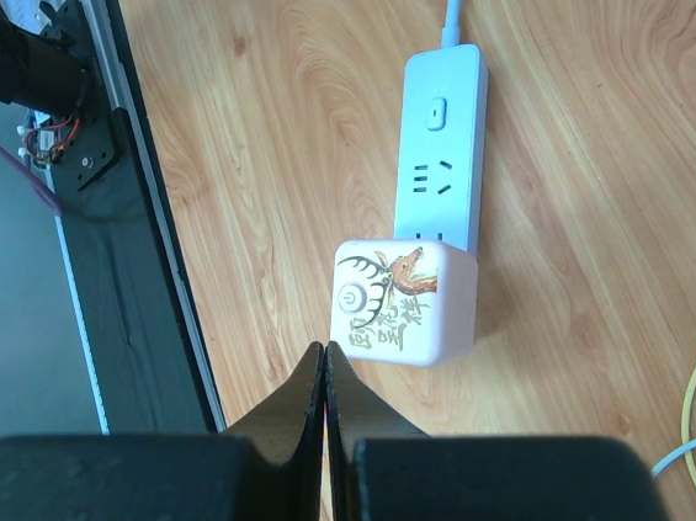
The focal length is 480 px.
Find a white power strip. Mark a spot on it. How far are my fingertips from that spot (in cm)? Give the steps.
Where the fingertips would meet: pixel (325, 358), depth ≈ 14.9 cm
White power strip: pixel (445, 99), depth ≈ 26.4 cm
Ahead = object depth - fingertip depth = 26.4 - 14.9 = 11.5 cm
Right of the fingertips ≈ 6.6 cm
Down from the fingertips ≈ -12.8 cm
Straight-line distance = √(ahead² + right² + down²) = √(11.5² + 6.6² + (-12.8)²) = 18.4 cm
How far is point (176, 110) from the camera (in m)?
0.41
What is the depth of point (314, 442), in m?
0.08
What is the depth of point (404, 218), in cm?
27.4
